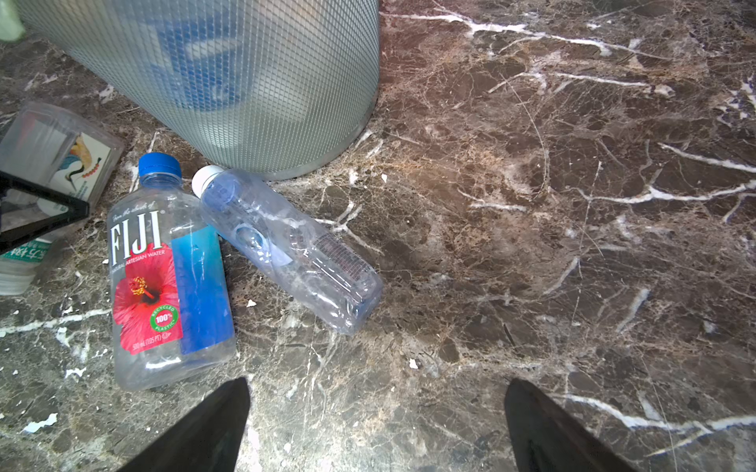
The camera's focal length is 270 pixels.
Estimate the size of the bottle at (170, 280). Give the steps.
Actual span ~ 17.9 cm
Edge pixels: (164, 154), (176, 380)
Span in pixels = sqrt((176 - 164)**2 + (380 - 154)**2) = 226 px
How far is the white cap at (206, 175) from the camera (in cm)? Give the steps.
Actual span ~ 2.8 cm
Edge pixels: (192, 191), (215, 165)
Span in pixels = sqrt((215 - 192)**2 + (191 - 165)**2) = 35 px
Distance = focal length * actual span / span in pixels = 270 * 2.8 / 35 = 21.6 cm
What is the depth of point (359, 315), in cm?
18.0
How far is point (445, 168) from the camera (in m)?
0.252
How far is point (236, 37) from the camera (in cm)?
14.8
